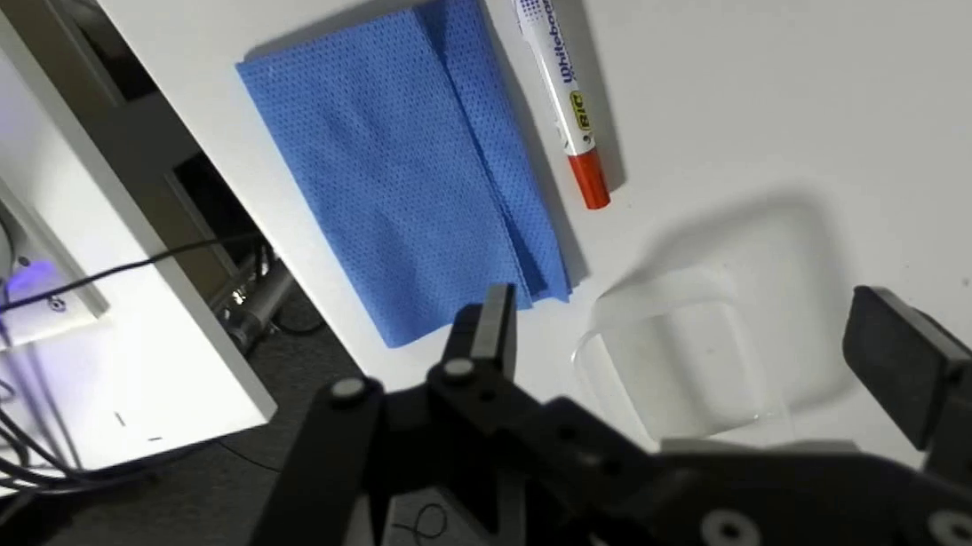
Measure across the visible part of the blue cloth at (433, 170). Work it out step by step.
True size ≈ 12.7 cm
Endpoints: (312, 211), (521, 142)
Size in the image = √((521 − 312)² + (211 − 142)²) = 220 px
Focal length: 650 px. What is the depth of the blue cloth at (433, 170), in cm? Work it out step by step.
Depth = focal length × true size ÷ size in the image = 650 × 12.7 ÷ 220 = 37.5 cm
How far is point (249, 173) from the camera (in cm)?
37.6
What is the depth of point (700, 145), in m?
0.367
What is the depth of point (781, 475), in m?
0.096
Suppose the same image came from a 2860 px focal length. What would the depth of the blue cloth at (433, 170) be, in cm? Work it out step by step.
Depth = focal length × true size ÷ size in the image = 2860 × 12.7 ÷ 220 = 165.1 cm
